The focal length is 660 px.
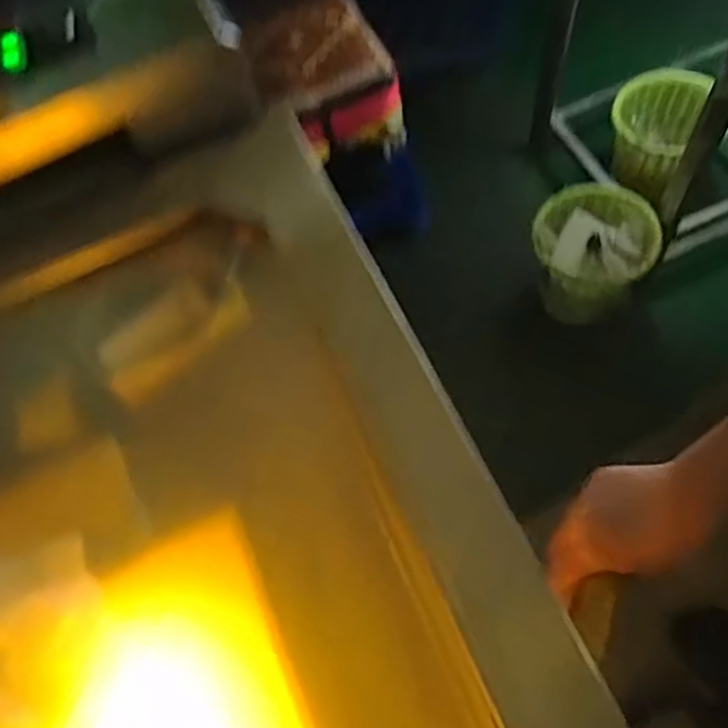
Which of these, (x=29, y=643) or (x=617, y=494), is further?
(x=29, y=643)

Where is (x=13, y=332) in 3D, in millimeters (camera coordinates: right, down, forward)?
(-391, -35, 716)

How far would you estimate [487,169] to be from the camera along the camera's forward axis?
175.7 cm

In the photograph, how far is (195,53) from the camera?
641mm

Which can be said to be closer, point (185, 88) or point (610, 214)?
point (185, 88)

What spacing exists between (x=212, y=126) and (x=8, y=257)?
0.26 m

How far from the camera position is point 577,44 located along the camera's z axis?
160.8 centimetres

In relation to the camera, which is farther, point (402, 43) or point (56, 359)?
point (402, 43)

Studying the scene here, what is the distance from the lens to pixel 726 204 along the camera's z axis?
4.923 ft

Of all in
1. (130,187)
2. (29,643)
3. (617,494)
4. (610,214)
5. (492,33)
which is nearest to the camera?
(617,494)

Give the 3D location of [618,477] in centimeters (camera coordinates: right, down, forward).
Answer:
(20.0, 9.1, 53.0)

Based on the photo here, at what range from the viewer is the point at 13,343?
2.354 feet

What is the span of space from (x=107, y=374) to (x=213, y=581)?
265mm

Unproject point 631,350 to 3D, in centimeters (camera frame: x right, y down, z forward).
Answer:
(70.5, -3.5, 178.3)

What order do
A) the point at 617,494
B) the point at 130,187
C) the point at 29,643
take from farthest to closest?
1. the point at 130,187
2. the point at 29,643
3. the point at 617,494

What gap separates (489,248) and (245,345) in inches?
45.63

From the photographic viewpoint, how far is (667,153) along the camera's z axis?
1457 millimetres

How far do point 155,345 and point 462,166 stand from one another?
48.52 inches

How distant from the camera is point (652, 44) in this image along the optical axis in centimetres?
157.4

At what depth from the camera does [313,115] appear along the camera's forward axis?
1.30 meters

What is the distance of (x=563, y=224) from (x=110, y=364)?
1.01 m

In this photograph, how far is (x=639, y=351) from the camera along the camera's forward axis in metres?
1.78

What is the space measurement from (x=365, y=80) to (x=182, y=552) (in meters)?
0.98
